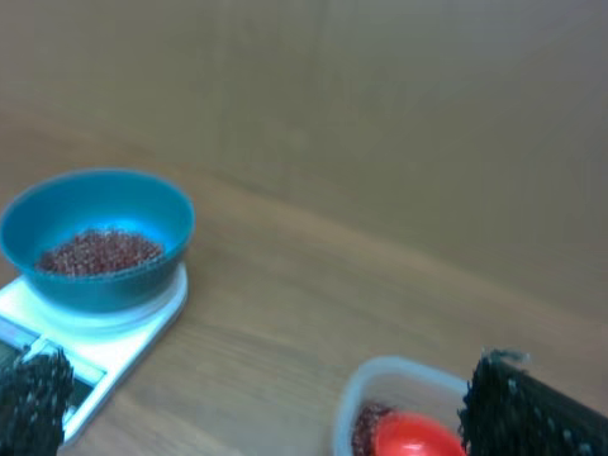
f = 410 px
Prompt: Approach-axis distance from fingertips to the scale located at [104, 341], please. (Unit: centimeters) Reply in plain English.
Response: The approach-axis offset between the TCP and the scale is 21.8 cm.

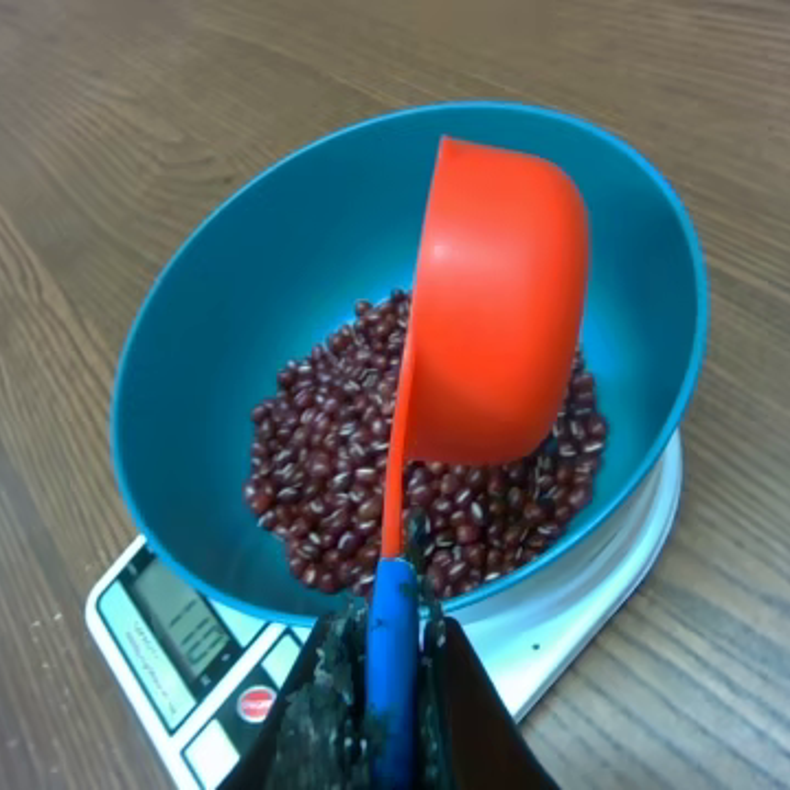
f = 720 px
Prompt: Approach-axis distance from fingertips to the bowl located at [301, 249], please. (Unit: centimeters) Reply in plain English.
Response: The approach-axis offset between the TCP and the bowl is 18.7 cm.

